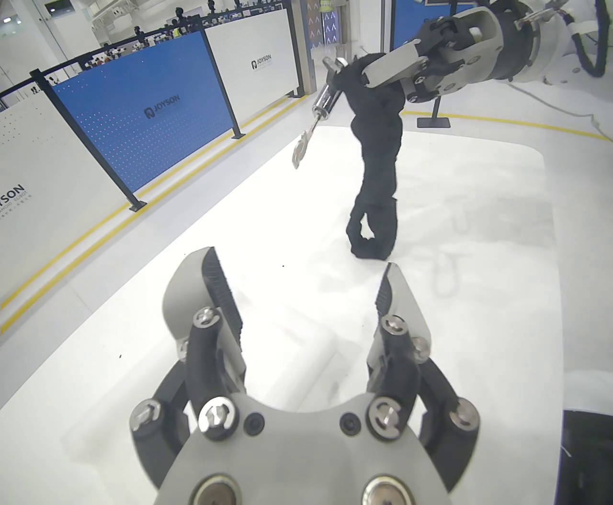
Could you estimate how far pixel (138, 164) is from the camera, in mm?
2034mm
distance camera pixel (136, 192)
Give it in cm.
216.0cm
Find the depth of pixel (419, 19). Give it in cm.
258.7cm
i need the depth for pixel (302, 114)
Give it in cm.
256.1cm
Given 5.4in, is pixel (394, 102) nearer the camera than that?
No
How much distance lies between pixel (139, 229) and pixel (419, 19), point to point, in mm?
4002mm
